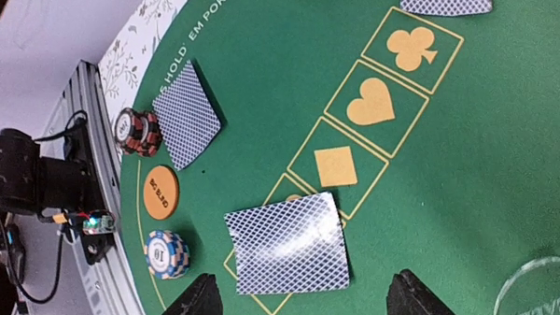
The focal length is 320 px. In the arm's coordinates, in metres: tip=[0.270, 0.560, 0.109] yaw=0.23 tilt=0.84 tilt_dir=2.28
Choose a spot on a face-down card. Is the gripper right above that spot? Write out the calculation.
Face-down card: at (287, 244)
Going straight down, the gripper lands at: (377, 251)
Error right in the image ≈ -0.061 m
Error up in the image ≈ 0.004 m
Image right, in the arm's axes = (cos(yaw), sin(yaw)) = (cos(0.23), sin(0.23)) = (0.974, 0.228)
Image up, in the arm's axes = (-sin(yaw), cos(yaw)) = (-0.228, 0.974)
Move = error right × image right + error up × image up = -0.061 × (0.974, 0.228) + 0.004 × (-0.228, 0.974) = (-0.060, -0.010) m
Goal = tip + move = (0.270, 0.560) + (-0.060, -0.010) = (0.210, 0.550) m
Length of the move = √((-0.060)² + (-0.010)²) = 0.061 m
Lined up (within 0.02 m)? 0.061 ≥ 0.02, so no
